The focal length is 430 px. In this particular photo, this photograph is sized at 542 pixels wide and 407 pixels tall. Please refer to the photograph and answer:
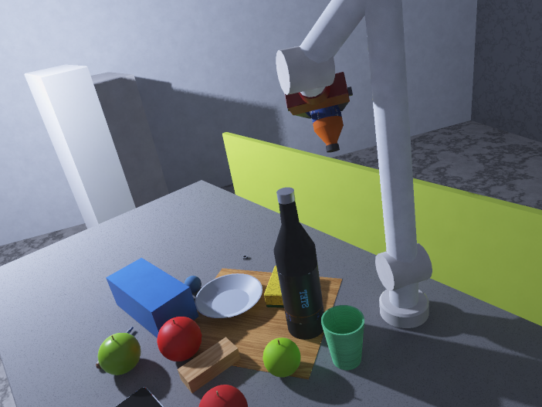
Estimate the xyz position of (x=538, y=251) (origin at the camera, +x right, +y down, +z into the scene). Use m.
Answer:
(0.540, 0.097, 0.855)

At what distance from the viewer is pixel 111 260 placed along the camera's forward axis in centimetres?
120.9

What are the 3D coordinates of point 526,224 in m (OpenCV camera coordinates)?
(0.514, 0.042, 0.853)

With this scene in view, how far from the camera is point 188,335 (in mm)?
793

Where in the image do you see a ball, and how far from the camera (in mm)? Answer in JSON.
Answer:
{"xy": [193, 283], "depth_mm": 992}

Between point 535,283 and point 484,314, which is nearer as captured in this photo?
point 484,314

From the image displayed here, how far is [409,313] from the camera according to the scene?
2.598ft

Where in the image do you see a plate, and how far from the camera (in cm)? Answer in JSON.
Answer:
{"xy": [228, 296], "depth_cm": 97.2}

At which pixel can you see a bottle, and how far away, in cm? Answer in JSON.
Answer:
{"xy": [297, 272], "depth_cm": 75.0}

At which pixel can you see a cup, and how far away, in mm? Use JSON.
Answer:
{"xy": [344, 344], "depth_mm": 704}

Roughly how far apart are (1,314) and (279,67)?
2.997ft

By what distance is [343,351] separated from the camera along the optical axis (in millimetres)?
716

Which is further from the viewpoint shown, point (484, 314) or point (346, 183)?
point (346, 183)

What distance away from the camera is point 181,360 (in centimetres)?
80.1

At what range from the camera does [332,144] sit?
0.962m

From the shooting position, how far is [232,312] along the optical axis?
0.921 meters

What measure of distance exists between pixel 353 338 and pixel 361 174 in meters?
0.561

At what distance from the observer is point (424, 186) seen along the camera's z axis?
1.012 m

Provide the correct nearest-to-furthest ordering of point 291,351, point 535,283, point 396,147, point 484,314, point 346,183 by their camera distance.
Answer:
point 396,147 < point 291,351 < point 484,314 < point 535,283 < point 346,183

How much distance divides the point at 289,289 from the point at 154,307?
0.925ft

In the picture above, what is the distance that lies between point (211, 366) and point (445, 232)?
2.047 feet
